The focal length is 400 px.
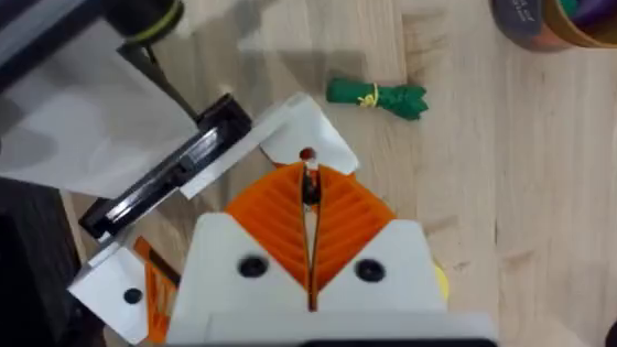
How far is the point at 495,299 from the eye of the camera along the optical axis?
491mm

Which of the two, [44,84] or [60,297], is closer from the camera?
[44,84]

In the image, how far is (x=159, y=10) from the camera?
0.331ft

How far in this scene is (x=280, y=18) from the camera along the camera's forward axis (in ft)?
1.236

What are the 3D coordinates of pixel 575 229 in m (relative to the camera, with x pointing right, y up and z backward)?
(0.312, -0.066, -0.480)

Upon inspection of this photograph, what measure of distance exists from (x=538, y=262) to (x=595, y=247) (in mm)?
73

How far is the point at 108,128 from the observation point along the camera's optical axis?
153 millimetres

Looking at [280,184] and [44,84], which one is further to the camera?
[280,184]

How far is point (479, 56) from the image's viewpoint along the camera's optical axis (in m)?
0.412

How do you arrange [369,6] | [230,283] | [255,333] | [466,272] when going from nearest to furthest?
[255,333] < [230,283] < [369,6] < [466,272]

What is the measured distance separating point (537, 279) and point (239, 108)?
448 millimetres

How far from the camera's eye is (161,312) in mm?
244

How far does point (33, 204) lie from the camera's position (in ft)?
4.238

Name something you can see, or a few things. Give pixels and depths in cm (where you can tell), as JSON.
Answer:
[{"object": "holder", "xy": [271, 133], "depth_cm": 22.2}, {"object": "vegetable", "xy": [376, 98], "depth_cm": 38.7}, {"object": "screw", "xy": [311, 184]}]

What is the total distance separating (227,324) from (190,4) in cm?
33.4

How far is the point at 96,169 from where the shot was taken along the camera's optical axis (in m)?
0.165

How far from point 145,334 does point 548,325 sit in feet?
1.594

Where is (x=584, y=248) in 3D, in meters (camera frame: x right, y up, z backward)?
(0.328, -0.089, -0.489)
